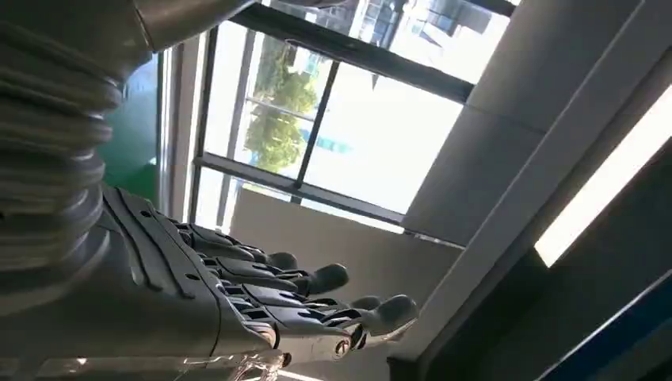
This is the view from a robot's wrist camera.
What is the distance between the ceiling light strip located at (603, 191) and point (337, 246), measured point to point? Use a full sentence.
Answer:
Measured in 3D, the distance from the ceiling light strip located at (603, 191) to point (337, 246) is 2.48 meters.
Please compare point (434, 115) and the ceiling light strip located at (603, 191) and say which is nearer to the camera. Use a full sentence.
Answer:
Between point (434, 115) and the ceiling light strip located at (603, 191), the one more in the foreground is the ceiling light strip located at (603, 191).
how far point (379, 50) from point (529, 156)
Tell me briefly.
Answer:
Straight-line distance, point (379, 50) to point (529, 156): 1.68 meters.
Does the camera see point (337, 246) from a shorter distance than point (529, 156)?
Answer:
No
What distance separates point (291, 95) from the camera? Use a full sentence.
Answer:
Measured from the camera, point (291, 95) is 3.21 meters away.
